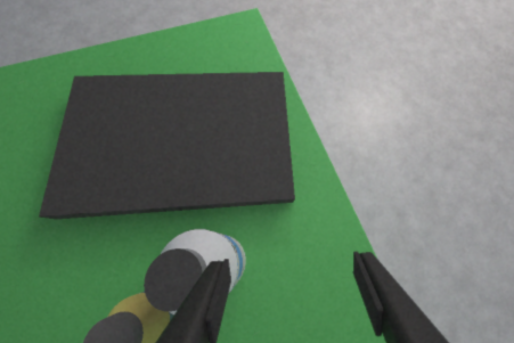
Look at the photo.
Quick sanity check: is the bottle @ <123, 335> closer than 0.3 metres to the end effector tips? Yes.
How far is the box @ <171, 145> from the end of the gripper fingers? About 0.225 metres.
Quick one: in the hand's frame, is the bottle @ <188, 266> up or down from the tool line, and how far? 0.016 metres down.
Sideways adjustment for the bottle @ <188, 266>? 0.055 metres left.
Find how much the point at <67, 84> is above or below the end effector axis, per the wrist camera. 0.071 metres up.
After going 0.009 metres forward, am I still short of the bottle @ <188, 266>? Yes.
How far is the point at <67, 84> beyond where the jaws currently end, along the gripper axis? About 0.253 metres.
